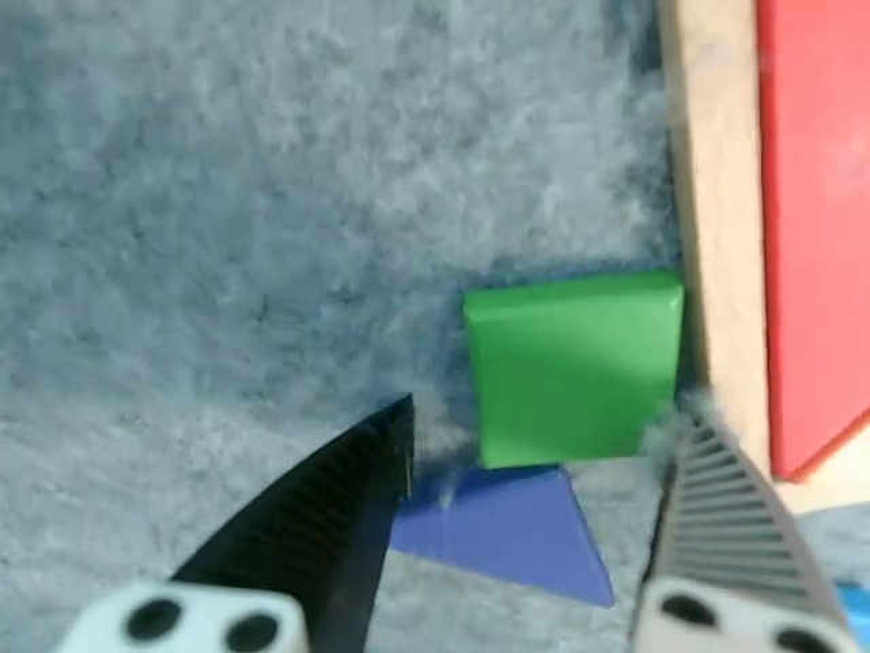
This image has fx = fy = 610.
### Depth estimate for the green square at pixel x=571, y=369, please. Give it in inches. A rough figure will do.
That's 4 in.

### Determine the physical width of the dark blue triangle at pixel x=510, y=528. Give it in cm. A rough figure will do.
I'd say 4 cm.

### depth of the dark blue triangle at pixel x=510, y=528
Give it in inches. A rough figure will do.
Maybe 5 in.

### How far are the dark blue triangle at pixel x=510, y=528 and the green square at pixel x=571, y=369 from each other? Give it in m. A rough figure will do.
Just about 0.04 m.

